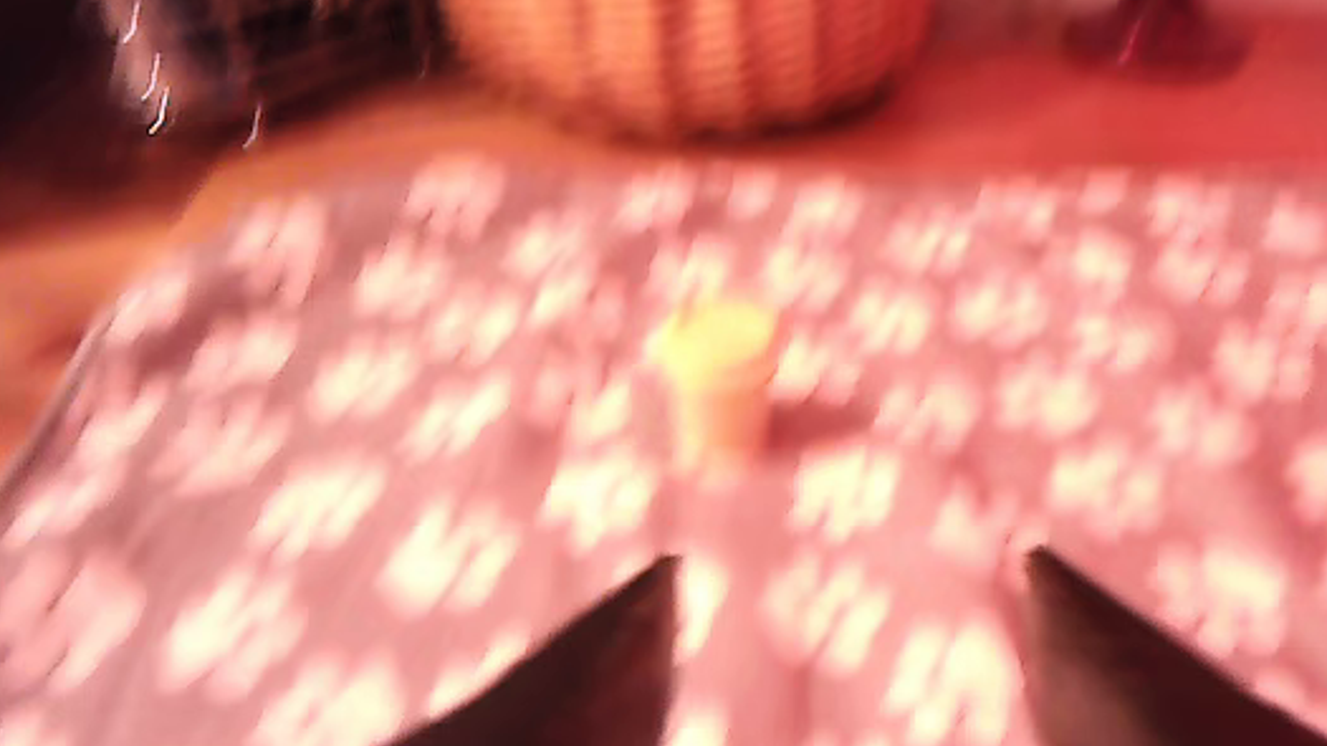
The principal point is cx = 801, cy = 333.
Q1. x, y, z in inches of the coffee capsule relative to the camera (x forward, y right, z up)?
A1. 12.1, -0.9, -0.5

